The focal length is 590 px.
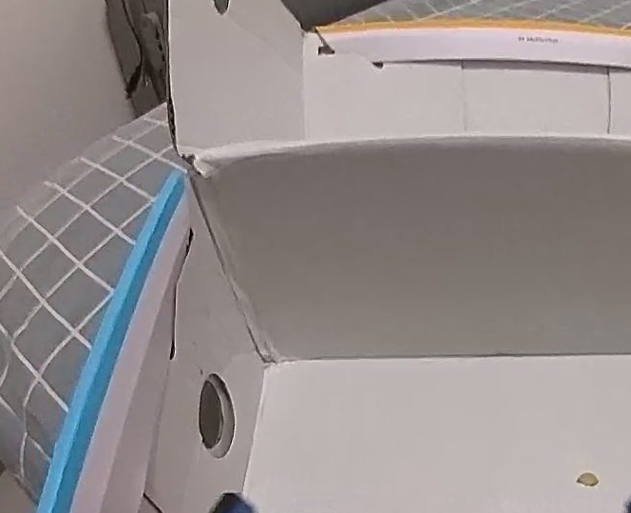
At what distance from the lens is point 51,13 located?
2.562 feet

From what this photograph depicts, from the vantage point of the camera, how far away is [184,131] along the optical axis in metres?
0.219

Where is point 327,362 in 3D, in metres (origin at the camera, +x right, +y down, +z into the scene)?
(0.005, 0.051, 0.281)

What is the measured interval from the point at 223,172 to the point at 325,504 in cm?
13.9

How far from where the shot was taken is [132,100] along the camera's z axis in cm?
89.3

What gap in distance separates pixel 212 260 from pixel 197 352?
3.8 cm

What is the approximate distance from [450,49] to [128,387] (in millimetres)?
343

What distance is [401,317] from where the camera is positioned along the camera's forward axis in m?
0.255

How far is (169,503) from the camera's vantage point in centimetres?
17.8

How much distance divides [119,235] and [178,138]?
207 millimetres

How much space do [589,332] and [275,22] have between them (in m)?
0.260

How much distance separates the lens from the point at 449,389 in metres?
0.256

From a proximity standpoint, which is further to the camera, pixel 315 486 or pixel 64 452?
pixel 315 486

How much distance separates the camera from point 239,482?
0.237 meters

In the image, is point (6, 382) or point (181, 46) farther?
point (6, 382)

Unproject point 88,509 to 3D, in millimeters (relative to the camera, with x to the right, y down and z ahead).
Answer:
(-61, 60, 132)

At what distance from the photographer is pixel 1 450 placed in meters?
0.346

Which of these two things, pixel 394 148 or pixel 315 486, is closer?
pixel 394 148

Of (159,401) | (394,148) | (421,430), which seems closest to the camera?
(159,401)

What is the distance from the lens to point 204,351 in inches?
8.82

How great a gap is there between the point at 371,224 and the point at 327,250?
22 millimetres

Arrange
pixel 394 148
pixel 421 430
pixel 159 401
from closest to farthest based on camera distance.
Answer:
pixel 159 401, pixel 394 148, pixel 421 430

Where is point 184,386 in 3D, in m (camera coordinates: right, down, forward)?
(-0.048, 0.044, 0.203)
